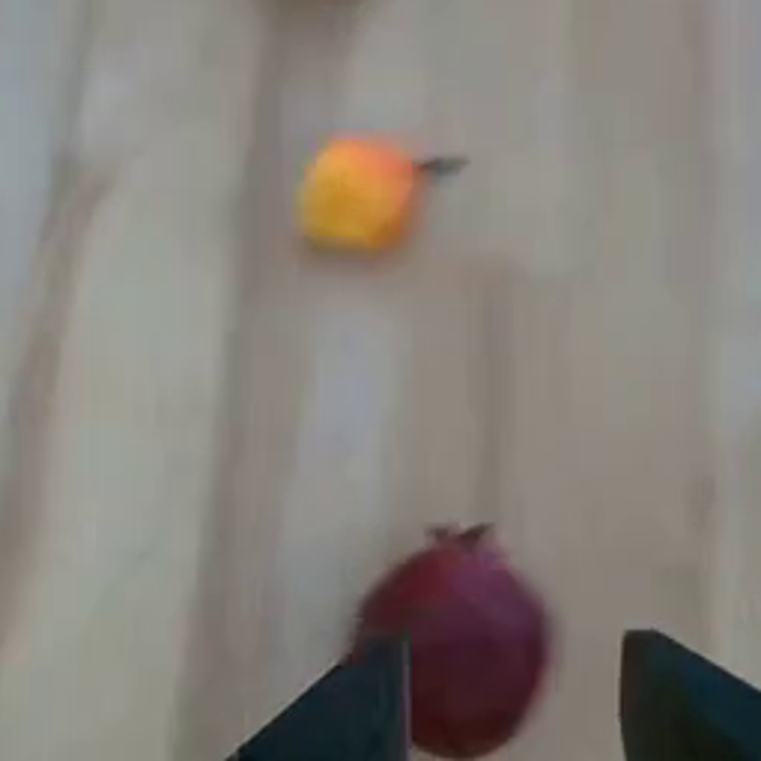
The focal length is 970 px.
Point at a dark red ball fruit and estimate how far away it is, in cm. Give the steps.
Position in the image: (455, 601)
Opposite edges: (415, 552), (509, 735)
Span in pixels = √((509 - 415)² + (735 - 552)²) = 206 px
True span ≈ 4.6 cm
Distance from the camera = focal length · true span / span in pixels = 970 · 4.6 / 206 = 21.7 cm
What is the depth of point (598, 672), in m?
0.257
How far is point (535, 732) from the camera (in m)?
0.249
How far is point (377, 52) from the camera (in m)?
0.276
